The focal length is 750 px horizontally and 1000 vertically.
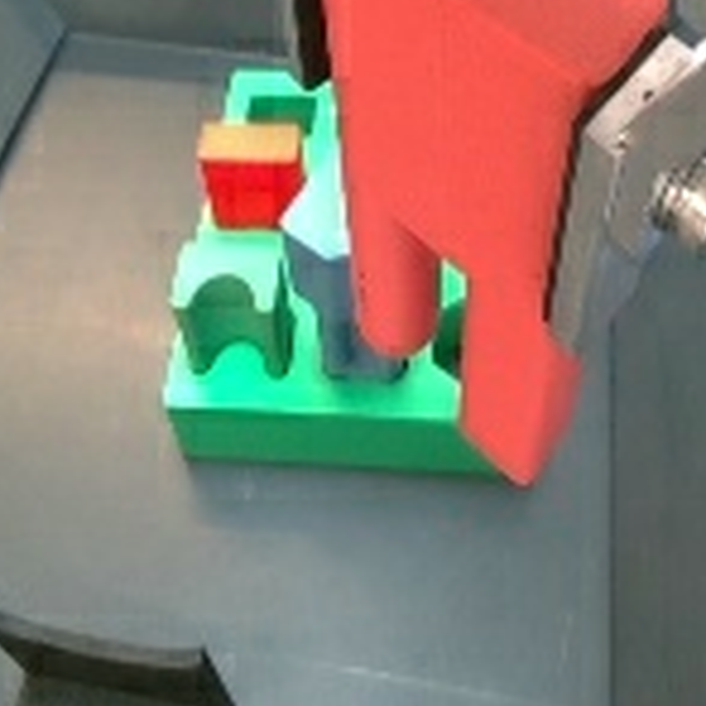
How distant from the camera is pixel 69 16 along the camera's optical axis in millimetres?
693

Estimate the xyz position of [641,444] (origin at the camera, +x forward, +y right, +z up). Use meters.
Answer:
(0.455, 0.179, -0.043)

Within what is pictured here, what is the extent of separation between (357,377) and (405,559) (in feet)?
0.292

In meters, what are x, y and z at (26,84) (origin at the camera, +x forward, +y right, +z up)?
(0.662, -0.281, 0.175)

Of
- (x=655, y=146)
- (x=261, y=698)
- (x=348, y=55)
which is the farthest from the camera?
(x=261, y=698)

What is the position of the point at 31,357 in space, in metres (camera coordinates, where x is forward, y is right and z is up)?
(0.548, -0.226, -0.002)

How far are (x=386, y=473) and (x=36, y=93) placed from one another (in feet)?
1.368

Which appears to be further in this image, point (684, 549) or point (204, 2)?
point (204, 2)

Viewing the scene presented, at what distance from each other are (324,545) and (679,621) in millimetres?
208

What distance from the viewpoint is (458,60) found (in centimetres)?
12.0

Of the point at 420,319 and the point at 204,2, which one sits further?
the point at 204,2

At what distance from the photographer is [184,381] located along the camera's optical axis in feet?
1.538

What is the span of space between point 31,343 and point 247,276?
20.7 cm

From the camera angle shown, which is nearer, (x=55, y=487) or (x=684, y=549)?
(x=684, y=549)

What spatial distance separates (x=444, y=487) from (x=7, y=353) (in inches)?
12.50

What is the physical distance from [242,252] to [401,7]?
0.327 meters

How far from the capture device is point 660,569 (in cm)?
41.2

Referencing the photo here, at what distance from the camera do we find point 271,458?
493mm

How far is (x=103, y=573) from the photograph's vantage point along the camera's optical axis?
18.65 inches

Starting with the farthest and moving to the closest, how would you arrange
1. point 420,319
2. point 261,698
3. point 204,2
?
point 204,2, point 261,698, point 420,319

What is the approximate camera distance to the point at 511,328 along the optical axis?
0.492 feet

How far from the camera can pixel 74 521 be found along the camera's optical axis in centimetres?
49.1

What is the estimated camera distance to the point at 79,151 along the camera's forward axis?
24.98 inches
